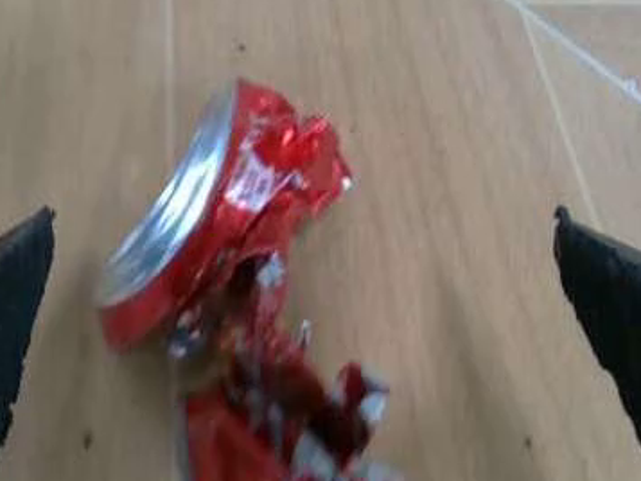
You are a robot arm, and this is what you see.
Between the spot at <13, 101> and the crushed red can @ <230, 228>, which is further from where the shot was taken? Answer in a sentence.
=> Of the pair the crushed red can @ <230, 228> and the spot at <13, 101>, the one farther out is the spot at <13, 101>.
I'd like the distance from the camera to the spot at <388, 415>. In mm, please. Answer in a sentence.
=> The spot at <388, 415> has a depth from the camera of 166 millimetres.
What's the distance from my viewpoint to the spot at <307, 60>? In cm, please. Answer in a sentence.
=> The spot at <307, 60> is at a depth of 21.1 centimetres.
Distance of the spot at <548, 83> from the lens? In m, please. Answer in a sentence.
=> In camera coordinates, the spot at <548, 83> has a depth of 0.227 metres.
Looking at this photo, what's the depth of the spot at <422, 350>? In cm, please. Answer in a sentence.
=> Seen from the camera, the spot at <422, 350> lies at a depth of 17.5 centimetres.
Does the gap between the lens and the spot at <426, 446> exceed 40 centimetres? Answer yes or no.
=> No.
